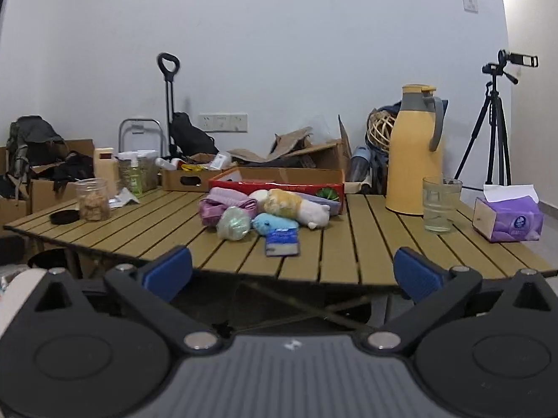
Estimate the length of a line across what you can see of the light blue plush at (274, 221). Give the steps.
True size ≈ 6.9 cm
Edges: (253, 226), (288, 219)
Apparent size = √((288 − 253)² + (226 − 219)²) = 36 px
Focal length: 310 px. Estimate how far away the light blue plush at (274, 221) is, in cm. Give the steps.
Depth = focal length × true size ÷ apparent size = 310 × 6.9 ÷ 36 = 59.4 cm
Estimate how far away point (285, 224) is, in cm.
57.8
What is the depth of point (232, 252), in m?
0.506
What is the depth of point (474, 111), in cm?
137.9
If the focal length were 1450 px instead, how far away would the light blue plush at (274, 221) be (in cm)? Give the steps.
Depth = focal length × true size ÷ apparent size = 1450 × 6.9 ÷ 36 = 277.9 cm
